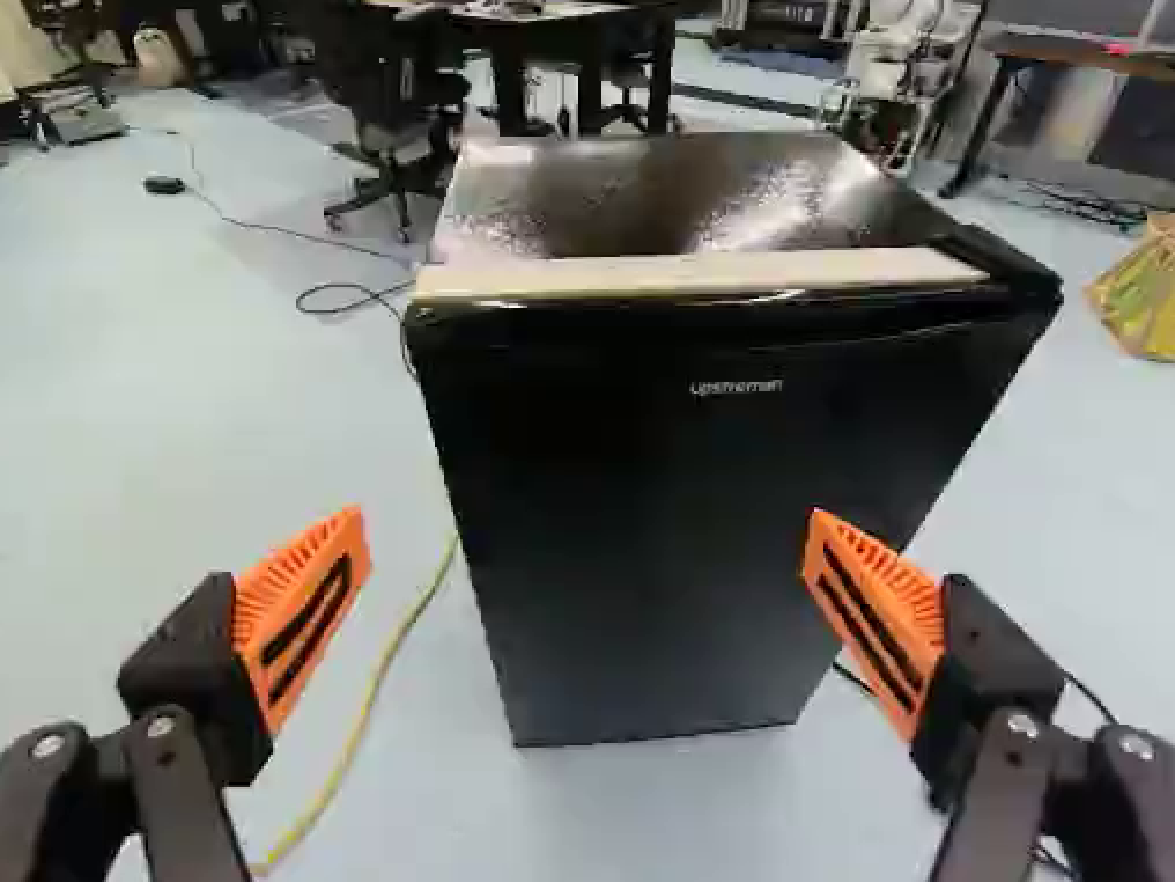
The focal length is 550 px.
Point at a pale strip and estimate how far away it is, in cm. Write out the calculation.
Position in the image: (704, 272)
Opposite edges: (417, 282), (971, 266)
Span in the image = √((971 - 417)² + (282 - 266)²) = 554 px
Real span ≈ 42.3 cm
Distance from the camera = focal length · real span / span in the image = 550 · 42.3 / 554 = 42.0 cm
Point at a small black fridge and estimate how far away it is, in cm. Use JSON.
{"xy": [690, 542], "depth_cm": 54.6}
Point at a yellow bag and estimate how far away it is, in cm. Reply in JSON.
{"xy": [1171, 290], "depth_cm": 167.6}
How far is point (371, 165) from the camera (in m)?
3.026
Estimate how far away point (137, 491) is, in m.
1.287
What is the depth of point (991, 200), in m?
2.864
